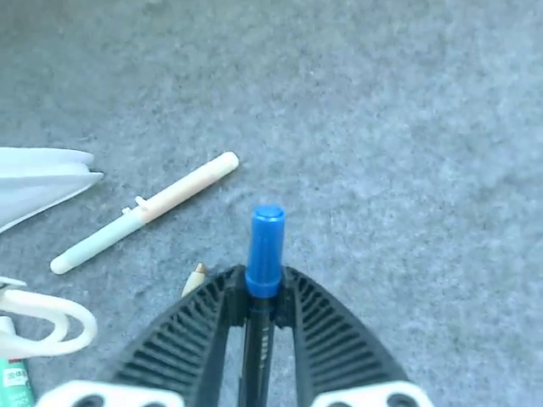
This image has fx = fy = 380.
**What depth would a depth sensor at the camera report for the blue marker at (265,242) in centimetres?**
11 centimetres

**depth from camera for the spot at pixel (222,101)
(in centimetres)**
26 centimetres

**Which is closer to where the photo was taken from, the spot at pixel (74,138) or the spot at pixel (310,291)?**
The spot at pixel (310,291)

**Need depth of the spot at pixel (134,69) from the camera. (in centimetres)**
29 centimetres

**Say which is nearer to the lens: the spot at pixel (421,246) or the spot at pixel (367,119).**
The spot at pixel (421,246)

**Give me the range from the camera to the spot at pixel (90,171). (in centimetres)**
27 centimetres

